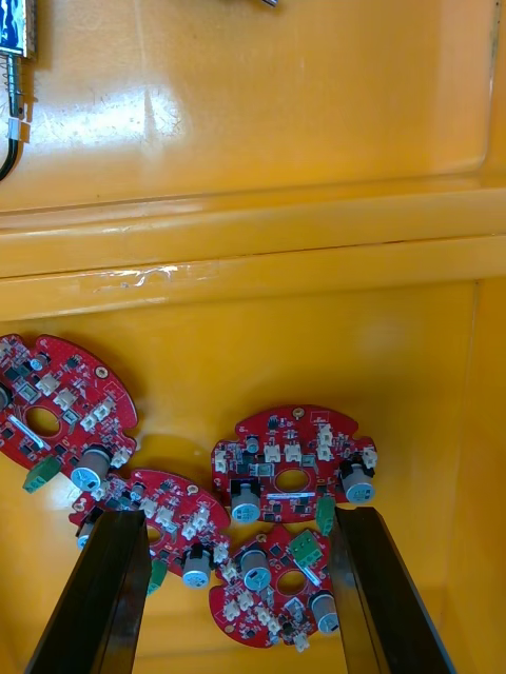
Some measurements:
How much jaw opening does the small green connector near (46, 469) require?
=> 11 mm
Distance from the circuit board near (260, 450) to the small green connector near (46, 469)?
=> 118 mm
